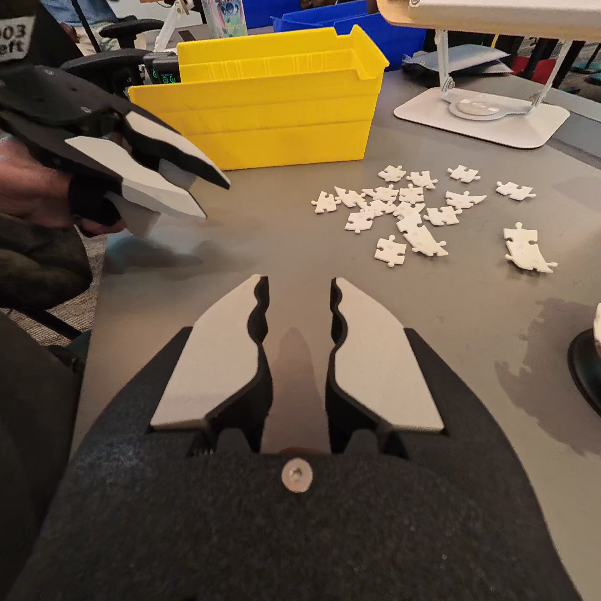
The yellow bin at pixel (260, 107) lies at roughly 29.4 cm from the camera.
The depth of pixel (93, 43) is 114.0 cm.
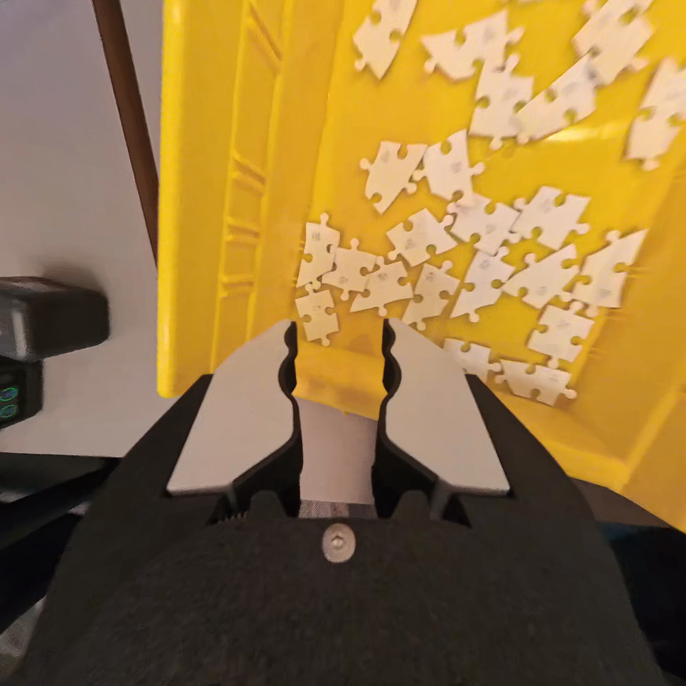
The yellow bin at pixel (237, 185) lies at roughly 11.5 cm from the camera.
The depth of pixel (610, 508) is 19.2 cm.
